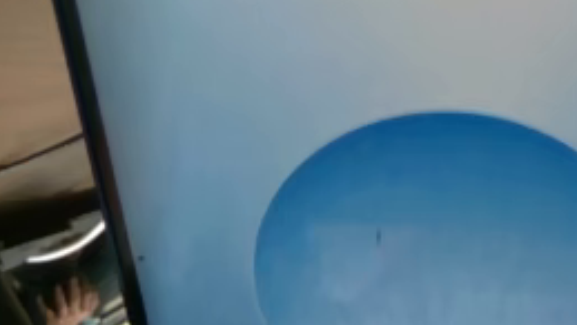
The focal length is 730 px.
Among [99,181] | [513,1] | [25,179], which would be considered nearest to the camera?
[513,1]

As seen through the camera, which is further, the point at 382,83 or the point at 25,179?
the point at 25,179

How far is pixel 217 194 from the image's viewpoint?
0.274 feet

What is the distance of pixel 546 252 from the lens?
77 mm

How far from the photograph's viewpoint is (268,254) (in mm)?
86

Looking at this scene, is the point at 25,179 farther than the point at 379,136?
Yes

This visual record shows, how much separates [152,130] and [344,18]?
0.024 m

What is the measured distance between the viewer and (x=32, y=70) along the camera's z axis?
36.4cm

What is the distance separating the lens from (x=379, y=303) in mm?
85

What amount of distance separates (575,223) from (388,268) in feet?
0.071

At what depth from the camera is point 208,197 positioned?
8.4cm

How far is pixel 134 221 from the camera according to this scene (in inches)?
3.45

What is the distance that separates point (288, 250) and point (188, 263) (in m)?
0.012

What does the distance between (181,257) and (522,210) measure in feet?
0.129

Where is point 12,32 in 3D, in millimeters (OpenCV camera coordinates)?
(-105, -52, 315)

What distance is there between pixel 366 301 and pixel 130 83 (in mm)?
35

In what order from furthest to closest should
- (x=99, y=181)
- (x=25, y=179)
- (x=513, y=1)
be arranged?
(x=25, y=179) > (x=99, y=181) > (x=513, y=1)

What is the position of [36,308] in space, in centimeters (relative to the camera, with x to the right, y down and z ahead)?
(-18.6, 11.1, 61.8)

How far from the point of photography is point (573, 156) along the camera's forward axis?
0.072m

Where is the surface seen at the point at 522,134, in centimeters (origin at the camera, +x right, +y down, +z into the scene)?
(2.4, -0.3, 7.2)

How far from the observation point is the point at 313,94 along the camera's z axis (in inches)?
2.98

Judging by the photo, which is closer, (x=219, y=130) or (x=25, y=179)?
(x=219, y=130)

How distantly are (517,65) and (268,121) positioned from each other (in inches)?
1.04
